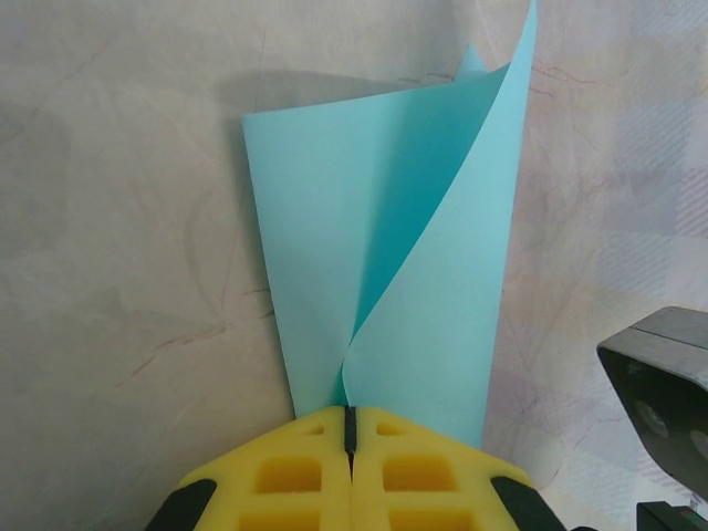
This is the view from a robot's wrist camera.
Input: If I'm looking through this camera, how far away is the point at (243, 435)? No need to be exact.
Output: 79 mm
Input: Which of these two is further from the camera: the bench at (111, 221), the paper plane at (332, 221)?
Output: the paper plane
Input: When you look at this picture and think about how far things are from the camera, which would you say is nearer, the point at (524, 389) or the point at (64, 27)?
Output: the point at (64, 27)
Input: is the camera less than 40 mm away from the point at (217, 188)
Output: no
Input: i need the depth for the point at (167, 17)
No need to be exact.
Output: 60 mm
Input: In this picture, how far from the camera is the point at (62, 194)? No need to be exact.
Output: 55 mm
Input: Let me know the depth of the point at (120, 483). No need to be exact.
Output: 65 mm
